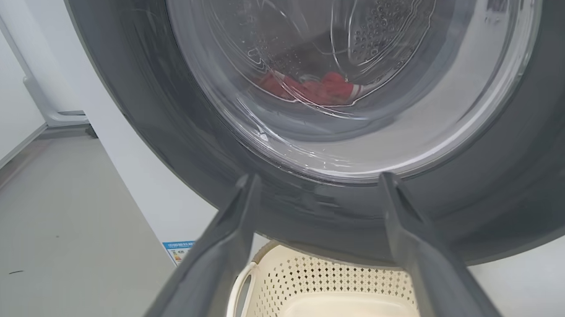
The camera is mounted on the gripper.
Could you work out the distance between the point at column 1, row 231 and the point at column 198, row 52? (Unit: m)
0.760 m.
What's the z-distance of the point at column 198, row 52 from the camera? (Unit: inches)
11.2 in.
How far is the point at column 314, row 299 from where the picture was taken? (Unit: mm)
504 mm.
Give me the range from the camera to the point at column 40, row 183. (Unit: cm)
84.5 cm.
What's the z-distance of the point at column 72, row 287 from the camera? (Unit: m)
0.600 m.
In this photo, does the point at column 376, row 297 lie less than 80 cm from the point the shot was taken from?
Yep.
